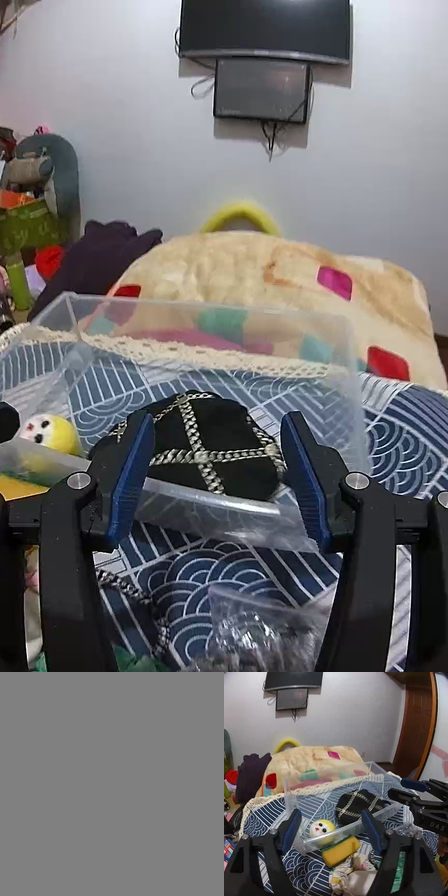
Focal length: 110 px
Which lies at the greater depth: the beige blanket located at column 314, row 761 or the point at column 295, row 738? the point at column 295, row 738
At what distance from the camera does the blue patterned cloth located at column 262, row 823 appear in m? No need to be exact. 0.20m
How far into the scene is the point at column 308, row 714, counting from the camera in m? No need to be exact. 1.14m
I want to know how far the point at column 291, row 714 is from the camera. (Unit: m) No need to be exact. 1.06m
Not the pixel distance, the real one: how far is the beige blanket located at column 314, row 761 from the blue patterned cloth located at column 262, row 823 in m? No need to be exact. 0.49m
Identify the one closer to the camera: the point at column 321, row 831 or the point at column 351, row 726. the point at column 321, row 831
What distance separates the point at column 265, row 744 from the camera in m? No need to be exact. 1.14m
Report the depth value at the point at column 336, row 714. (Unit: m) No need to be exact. 1.29m
